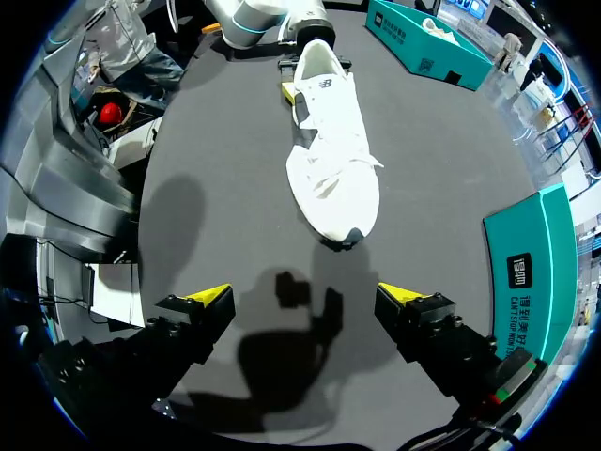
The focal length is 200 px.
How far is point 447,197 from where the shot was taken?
26.8 centimetres

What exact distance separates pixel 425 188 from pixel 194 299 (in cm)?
32.6

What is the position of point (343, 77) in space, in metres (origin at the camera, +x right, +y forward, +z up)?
(0.059, 0.236, 0.204)

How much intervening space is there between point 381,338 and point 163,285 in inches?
12.80

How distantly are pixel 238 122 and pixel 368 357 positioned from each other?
0.42 metres

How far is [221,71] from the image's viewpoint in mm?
372

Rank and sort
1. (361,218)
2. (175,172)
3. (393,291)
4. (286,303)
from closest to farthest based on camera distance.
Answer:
1. (393,291)
2. (361,218)
3. (286,303)
4. (175,172)

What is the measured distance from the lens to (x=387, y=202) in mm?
268

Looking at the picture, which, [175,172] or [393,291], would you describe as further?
[175,172]

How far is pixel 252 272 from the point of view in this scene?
0.805 feet

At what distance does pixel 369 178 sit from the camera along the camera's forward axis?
8.27 inches

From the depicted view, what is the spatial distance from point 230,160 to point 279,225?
13.4cm

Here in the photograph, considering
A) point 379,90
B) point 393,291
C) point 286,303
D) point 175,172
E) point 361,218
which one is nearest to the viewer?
point 393,291

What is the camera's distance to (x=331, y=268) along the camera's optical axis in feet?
0.80

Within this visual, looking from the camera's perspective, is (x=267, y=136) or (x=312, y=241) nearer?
(x=312, y=241)

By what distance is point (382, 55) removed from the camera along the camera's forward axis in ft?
1.27

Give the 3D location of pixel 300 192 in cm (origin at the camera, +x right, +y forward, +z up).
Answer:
(-0.4, 25.5, 3.2)

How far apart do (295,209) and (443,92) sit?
50.4 centimetres

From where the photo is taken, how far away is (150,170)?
296 mm

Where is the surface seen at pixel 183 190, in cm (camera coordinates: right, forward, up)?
(-19.4, 28.1, 4.3)

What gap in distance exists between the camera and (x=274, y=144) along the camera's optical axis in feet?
0.98

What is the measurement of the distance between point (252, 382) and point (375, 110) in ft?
1.62

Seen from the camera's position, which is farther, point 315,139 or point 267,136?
point 267,136
